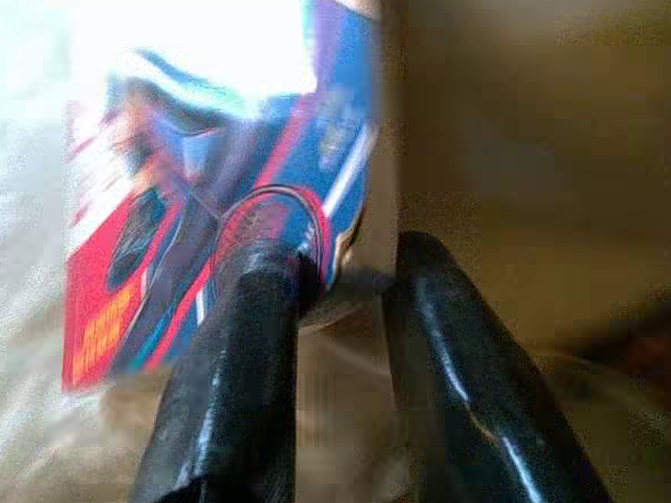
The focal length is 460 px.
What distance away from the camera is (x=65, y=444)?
6.80 inches

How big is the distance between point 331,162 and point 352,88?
15 millimetres

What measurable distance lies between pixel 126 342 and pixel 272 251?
0.307 feet

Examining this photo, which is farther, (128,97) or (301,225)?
(128,97)

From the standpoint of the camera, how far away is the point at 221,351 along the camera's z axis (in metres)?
0.061

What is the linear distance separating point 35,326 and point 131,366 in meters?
0.083

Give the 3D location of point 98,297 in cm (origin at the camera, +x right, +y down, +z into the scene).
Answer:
(-8.8, 1.7, 16.8)

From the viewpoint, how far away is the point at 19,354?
19.5 cm

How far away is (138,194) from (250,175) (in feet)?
0.236

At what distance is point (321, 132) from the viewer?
9.2cm

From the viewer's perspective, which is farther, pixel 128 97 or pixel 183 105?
pixel 128 97

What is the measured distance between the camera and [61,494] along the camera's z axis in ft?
0.586

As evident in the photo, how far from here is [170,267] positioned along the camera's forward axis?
13.6cm

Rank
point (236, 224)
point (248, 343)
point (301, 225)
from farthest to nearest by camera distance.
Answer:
point (236, 224) > point (301, 225) > point (248, 343)

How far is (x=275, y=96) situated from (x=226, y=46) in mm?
34

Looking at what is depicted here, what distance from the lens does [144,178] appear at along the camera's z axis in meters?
0.162

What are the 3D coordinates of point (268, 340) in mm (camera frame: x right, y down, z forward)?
(-9, 12, 63)

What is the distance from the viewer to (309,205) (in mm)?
90

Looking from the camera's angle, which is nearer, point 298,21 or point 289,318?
point 289,318

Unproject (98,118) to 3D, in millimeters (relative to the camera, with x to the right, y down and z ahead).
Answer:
(-107, -60, 203)

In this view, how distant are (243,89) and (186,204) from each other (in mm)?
39

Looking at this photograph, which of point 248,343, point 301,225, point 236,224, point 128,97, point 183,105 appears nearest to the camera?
point 248,343

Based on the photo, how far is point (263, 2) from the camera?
0.115 meters
